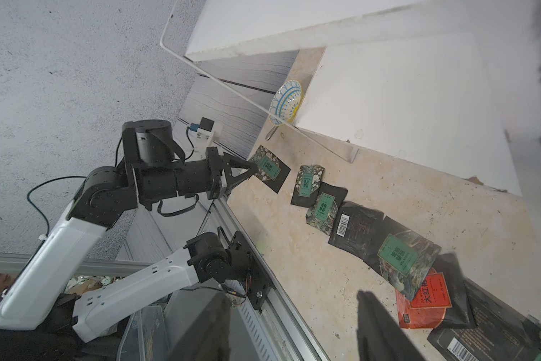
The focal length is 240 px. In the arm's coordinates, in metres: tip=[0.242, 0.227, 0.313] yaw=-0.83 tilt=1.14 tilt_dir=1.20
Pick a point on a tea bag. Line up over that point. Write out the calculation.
Tea bag: at (267, 166)
Spot straight below the gripper: (472, 300)
Gap right in the image ≈ -0.288 m
Gap up in the image ≈ 0.228 m
Image right, in the arm's axes = (cos(yaw), sin(yaw)) = (cos(-0.83), sin(-0.83)) = (0.675, -0.738)
Image up, in the arm's axes = (-sin(yaw), cos(yaw)) = (0.738, 0.675)
Move = gap right × image right + gap up × image up = -0.288 × (0.675, -0.738) + 0.228 × (0.738, 0.675) = (-0.026, 0.366) m
Goal = tip + move = (0.242, 0.227) + (-0.026, 0.366) = (0.216, 0.593) m
Distance to move = √((-0.026)² + 0.366²) = 0.367 m
Already lined up (within 0.02 m)? 0.367 ≥ 0.02, so no
